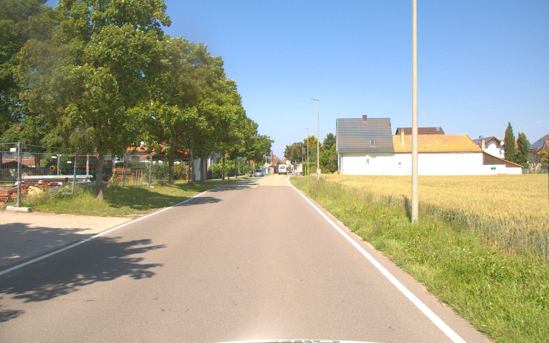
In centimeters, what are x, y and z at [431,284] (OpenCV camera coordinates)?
(201, 145, 606)

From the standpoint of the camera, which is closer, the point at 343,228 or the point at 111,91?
the point at 343,228

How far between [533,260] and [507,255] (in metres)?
0.53

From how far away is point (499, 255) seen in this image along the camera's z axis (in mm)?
6967

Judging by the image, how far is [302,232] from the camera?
10943 millimetres

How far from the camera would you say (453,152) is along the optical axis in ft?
255

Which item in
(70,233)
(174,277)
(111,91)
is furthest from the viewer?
(111,91)

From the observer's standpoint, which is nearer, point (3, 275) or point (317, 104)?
point (3, 275)

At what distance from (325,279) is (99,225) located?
813cm

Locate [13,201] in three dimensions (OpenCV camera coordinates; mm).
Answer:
(-9068, 1061, 15771)

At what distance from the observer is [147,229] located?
458 inches

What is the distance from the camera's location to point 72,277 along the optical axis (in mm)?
6503

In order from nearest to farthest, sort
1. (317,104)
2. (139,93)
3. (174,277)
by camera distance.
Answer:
(174,277) → (139,93) → (317,104)

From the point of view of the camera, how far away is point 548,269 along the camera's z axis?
20.2 ft

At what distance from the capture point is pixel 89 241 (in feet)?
32.2

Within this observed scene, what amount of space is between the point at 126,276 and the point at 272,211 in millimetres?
9730

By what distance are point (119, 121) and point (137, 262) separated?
11.0 m

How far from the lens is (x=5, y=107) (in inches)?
1575

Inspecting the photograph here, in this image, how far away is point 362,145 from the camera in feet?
260

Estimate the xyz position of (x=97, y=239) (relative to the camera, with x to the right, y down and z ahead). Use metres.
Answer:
(-3.97, 1.47, 10.10)

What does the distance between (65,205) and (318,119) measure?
33.2m

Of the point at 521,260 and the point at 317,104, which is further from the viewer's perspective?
the point at 317,104

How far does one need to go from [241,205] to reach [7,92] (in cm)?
3946
